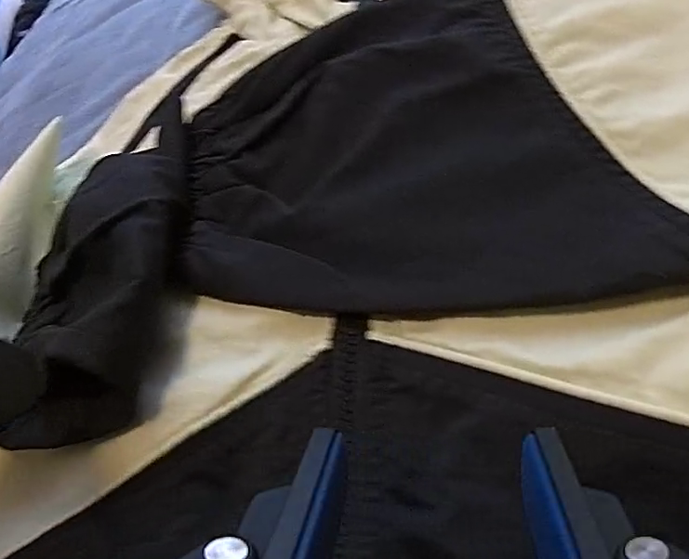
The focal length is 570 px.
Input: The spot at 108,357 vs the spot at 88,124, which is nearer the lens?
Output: The spot at 108,357
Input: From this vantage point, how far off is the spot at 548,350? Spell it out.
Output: Six inches
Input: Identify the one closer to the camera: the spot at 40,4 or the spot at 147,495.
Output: The spot at 147,495
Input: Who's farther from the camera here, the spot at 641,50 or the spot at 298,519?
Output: The spot at 641,50
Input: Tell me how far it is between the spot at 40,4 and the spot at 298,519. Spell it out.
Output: Forty-four inches
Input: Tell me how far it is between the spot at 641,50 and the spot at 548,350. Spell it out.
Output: Five inches
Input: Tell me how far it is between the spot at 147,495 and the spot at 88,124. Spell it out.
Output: Fourteen inches
